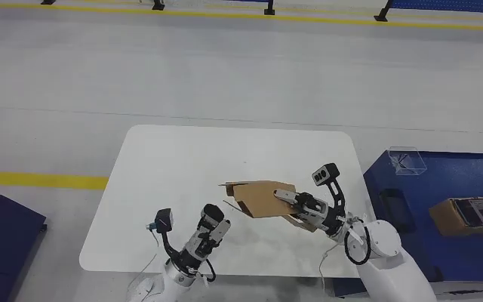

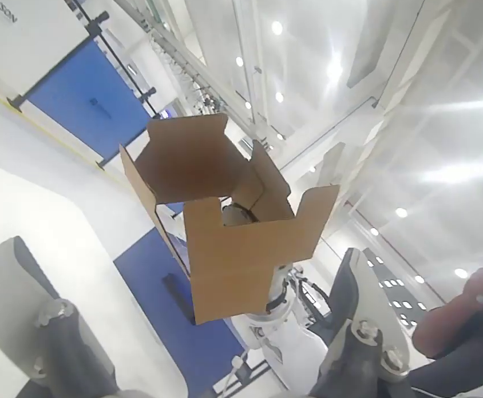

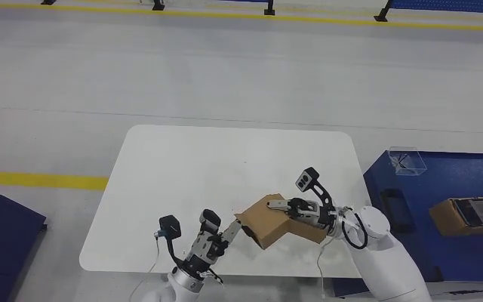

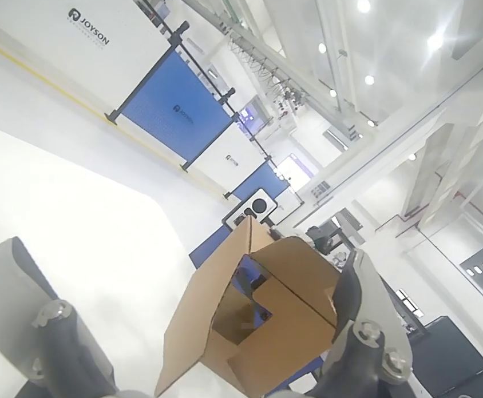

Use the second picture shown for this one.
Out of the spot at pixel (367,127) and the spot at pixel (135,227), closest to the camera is the spot at pixel (135,227).
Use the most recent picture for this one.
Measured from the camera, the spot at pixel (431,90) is 573cm away.
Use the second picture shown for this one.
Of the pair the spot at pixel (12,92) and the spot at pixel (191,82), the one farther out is the spot at pixel (191,82).
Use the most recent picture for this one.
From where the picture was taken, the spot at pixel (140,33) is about 289cm away.
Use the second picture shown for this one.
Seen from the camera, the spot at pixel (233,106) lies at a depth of 676cm.
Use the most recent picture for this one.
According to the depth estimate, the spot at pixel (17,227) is 35cm from the camera.
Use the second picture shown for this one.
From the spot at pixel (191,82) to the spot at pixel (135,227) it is 438cm.
